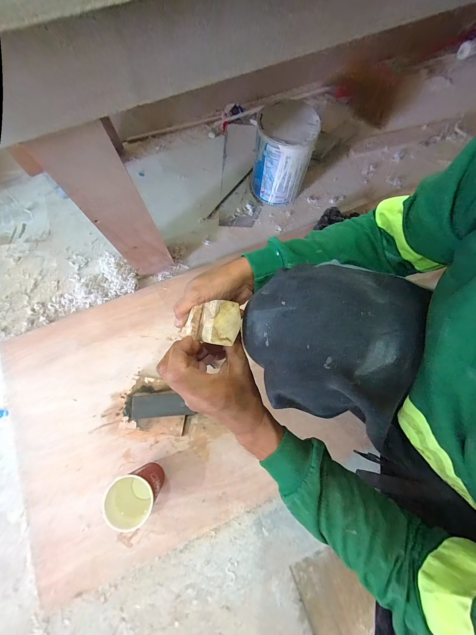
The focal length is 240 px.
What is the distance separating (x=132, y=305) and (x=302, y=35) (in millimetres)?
619

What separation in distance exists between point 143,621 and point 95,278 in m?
0.796

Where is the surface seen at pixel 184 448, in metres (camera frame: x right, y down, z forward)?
(-0.128, 0.313, 0.575)

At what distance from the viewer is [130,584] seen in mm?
518

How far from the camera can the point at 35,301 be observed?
2.306ft

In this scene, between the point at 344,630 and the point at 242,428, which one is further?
the point at 344,630

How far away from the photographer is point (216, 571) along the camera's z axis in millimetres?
523

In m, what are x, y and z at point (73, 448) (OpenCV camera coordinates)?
(-0.389, 0.309, 0.568)

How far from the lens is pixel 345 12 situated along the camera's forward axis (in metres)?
0.286

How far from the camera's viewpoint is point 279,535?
1.768 feet

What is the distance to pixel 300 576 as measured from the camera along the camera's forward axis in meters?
0.529

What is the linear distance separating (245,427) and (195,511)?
0.405m

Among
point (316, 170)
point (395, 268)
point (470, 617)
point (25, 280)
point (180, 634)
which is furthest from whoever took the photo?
point (316, 170)

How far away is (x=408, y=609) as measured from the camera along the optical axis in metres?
0.234

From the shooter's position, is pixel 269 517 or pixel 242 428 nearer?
pixel 242 428

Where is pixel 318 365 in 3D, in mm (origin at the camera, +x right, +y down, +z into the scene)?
(70, 42, 210)

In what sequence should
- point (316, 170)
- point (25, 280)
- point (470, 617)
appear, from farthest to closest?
point (316, 170) → point (25, 280) → point (470, 617)

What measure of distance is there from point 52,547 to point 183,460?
1.036ft

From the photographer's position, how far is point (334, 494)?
28.1 cm

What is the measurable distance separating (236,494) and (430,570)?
39.8 centimetres

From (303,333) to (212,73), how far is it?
1.103 ft

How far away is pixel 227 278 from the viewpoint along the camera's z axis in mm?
329

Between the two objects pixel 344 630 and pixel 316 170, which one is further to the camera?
pixel 316 170
